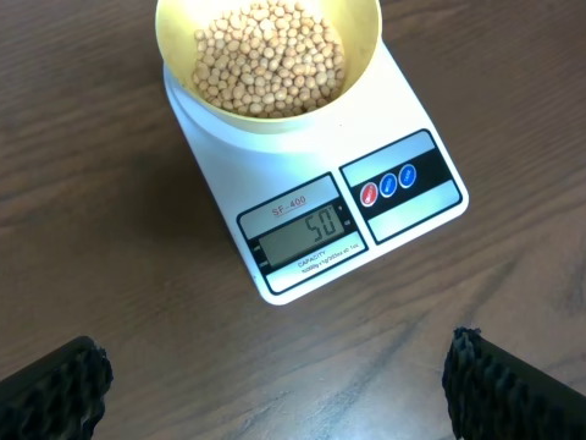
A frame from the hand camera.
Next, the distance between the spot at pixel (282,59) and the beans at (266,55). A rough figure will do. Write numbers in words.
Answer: one centimetre
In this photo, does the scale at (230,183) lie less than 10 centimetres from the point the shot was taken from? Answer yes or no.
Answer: no
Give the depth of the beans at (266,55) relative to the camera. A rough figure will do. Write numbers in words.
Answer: twenty-four centimetres
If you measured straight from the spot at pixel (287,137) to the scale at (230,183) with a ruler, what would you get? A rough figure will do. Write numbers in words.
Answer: five centimetres
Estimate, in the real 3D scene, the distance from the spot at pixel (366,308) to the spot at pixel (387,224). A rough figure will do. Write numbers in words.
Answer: six centimetres
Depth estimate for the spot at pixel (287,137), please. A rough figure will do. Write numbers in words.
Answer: twenty-four centimetres
